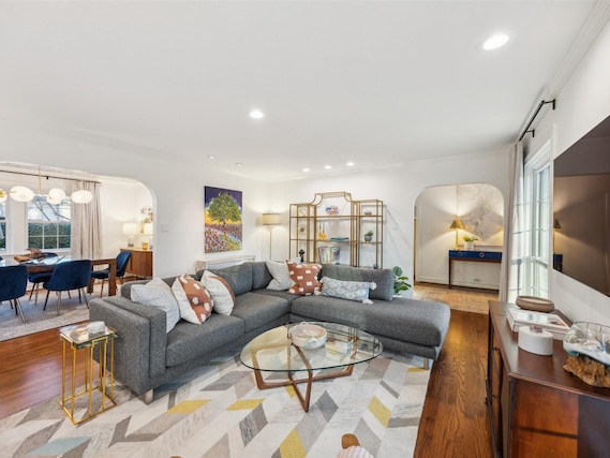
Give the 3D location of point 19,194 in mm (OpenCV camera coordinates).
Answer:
(-4506, -541, 4284)

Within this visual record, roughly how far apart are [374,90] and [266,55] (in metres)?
0.93

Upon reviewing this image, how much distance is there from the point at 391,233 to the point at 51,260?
5702 mm

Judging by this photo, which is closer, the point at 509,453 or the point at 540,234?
the point at 509,453

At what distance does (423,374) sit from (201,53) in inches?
120

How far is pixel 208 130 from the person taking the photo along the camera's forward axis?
124 inches

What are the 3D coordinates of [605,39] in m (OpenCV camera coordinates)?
(1.52, -0.96, 1.47)

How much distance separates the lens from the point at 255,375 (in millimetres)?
2318

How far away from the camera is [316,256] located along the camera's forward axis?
5.52 m

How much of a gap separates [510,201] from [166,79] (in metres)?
3.83

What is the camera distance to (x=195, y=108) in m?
2.57

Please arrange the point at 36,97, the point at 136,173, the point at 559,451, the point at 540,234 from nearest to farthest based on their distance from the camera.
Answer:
the point at 559,451
the point at 36,97
the point at 540,234
the point at 136,173

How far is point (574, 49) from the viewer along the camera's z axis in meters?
1.72

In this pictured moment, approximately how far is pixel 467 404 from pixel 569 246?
133 centimetres

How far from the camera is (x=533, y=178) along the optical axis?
315 centimetres

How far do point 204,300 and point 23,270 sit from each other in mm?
2853

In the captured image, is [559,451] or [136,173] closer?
[559,451]

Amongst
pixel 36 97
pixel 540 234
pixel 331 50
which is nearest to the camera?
pixel 331 50

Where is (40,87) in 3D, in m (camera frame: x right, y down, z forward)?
(-2.09, -1.11, 2.14)

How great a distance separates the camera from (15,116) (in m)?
2.68

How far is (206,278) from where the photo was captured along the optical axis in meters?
2.94

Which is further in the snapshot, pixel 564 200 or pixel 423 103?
pixel 423 103

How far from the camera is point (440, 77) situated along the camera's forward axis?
2058 millimetres
